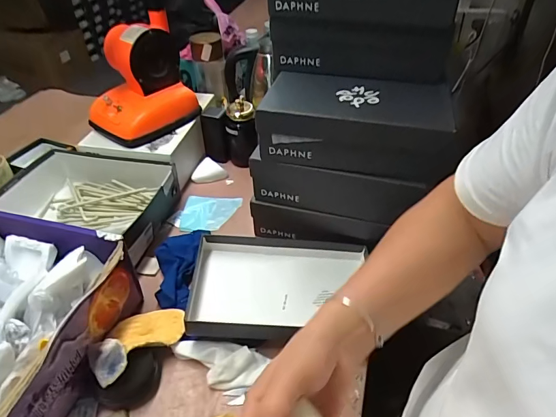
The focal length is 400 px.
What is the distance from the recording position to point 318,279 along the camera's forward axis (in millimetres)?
743

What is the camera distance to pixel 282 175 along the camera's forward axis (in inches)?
27.04

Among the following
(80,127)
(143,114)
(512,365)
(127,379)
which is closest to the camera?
(512,365)

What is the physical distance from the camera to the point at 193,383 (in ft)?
1.92

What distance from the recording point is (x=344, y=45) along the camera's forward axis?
25.77 inches

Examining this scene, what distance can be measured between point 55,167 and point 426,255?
83.0 cm

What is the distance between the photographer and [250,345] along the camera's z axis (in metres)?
0.61

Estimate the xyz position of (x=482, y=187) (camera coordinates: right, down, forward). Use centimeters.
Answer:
(16.8, -1.8, 32.4)

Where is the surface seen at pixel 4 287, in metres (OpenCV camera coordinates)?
(-0.382, 0.111, 0.553)

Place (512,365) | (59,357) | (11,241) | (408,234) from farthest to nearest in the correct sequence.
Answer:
(11,241) → (59,357) → (408,234) → (512,365)

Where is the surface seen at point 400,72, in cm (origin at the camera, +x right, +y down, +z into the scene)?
(22.1, -24.5, 71.4)

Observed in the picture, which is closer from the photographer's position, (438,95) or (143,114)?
(438,95)

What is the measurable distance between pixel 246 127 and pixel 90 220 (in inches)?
15.54

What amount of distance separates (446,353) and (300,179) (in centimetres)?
35.0

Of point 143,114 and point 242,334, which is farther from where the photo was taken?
point 143,114

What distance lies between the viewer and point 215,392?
0.58 meters

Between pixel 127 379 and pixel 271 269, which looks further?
pixel 271 269

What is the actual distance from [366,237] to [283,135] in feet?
0.79

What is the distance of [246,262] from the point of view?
2.401ft

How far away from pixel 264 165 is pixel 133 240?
276 mm

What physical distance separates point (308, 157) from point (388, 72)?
0.23 meters

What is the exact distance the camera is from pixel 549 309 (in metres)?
0.21

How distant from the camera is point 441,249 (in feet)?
1.22
